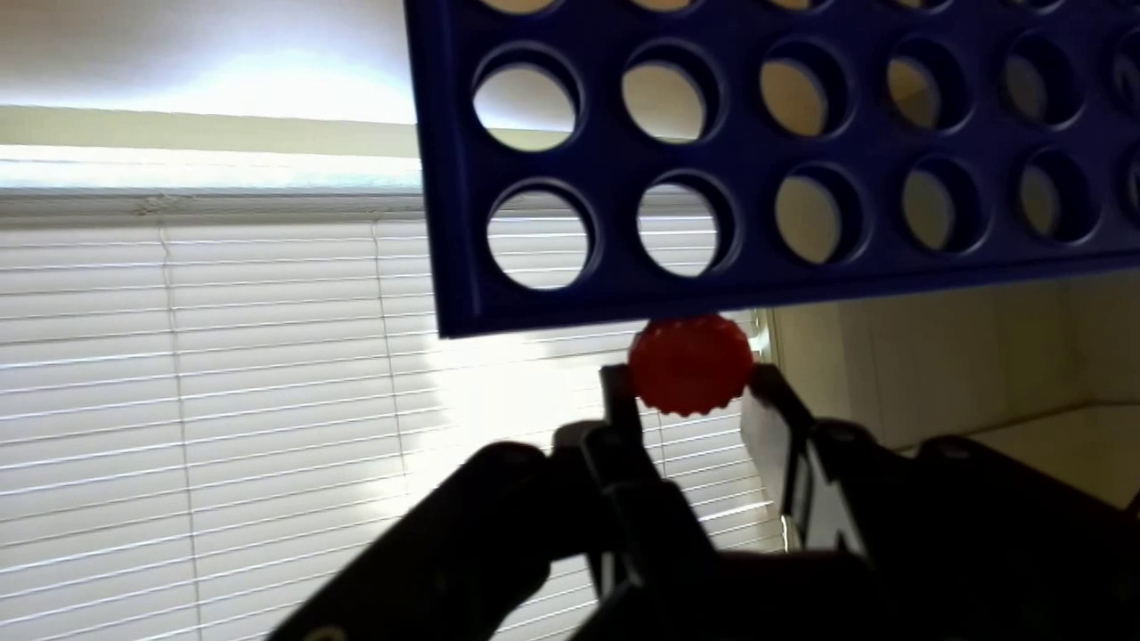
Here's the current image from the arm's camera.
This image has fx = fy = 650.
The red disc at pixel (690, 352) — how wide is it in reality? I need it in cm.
3.0 centimetres
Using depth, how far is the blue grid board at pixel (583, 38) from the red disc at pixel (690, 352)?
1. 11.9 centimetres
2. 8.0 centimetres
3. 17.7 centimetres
2
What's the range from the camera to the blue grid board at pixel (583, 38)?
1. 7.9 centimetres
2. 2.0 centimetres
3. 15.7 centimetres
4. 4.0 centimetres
3
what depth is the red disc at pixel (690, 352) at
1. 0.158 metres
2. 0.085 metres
1
